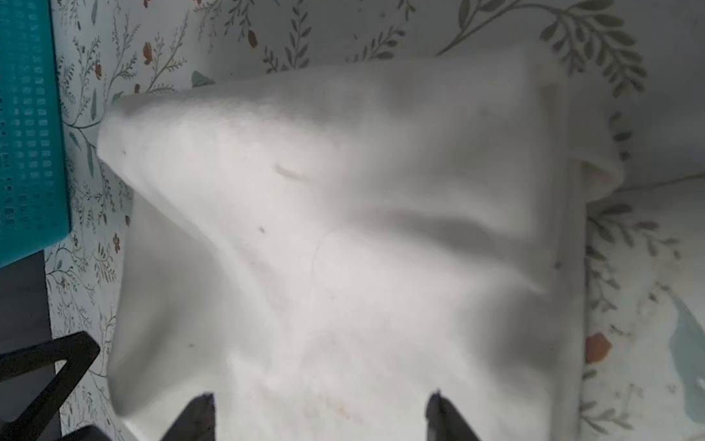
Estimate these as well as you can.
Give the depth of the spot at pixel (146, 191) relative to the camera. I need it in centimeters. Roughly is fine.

18

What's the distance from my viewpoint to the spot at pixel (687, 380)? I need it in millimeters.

126

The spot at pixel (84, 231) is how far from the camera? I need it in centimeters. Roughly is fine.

45

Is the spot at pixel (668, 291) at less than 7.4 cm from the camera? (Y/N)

N

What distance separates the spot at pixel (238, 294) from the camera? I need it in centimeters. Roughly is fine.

18

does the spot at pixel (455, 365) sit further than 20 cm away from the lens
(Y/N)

N

